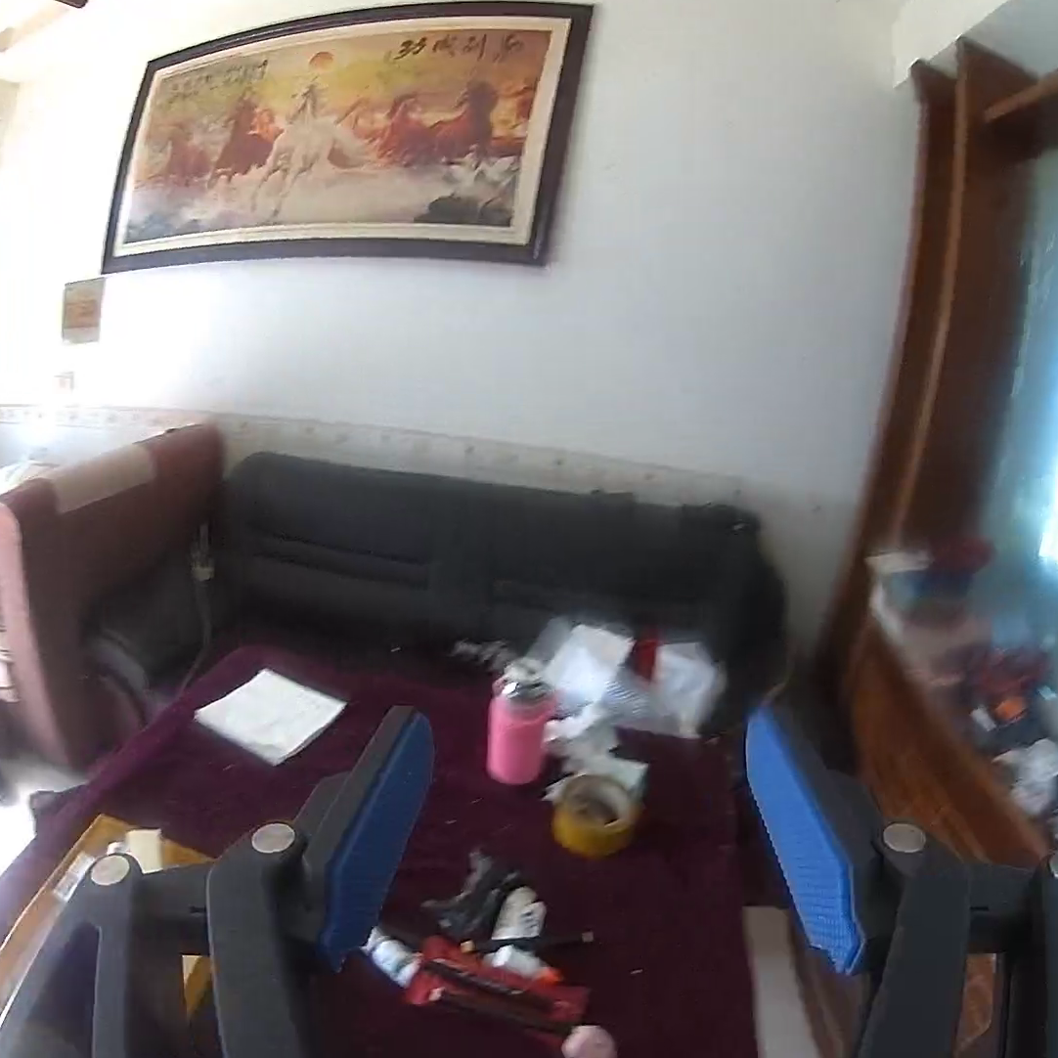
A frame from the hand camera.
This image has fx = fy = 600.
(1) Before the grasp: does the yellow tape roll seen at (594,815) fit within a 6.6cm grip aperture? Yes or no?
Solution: no
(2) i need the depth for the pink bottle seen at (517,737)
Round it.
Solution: approximately 79cm
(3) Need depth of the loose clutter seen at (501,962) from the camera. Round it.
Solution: approximately 52cm
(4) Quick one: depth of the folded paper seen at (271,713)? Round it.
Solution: approximately 84cm
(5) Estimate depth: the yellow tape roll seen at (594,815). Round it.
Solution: approximately 74cm
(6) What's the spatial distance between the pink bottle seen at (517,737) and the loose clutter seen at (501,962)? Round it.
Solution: approximately 32cm
